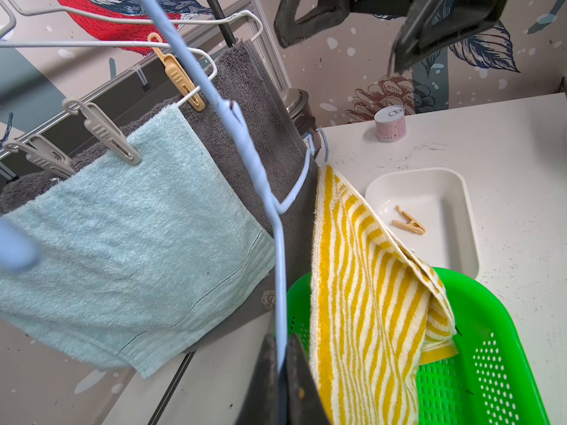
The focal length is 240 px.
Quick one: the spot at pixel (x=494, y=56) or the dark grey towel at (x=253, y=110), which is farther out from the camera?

The spot at pixel (x=494, y=56).

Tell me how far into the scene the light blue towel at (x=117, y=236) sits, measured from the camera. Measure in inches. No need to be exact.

~10 in.

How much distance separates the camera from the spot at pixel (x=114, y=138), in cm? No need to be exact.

~21 cm.

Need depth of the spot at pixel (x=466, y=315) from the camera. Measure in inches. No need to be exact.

~12 in.

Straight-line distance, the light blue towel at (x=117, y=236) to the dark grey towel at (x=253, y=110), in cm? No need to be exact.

~20 cm.

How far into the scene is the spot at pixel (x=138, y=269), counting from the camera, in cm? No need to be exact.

~29 cm.

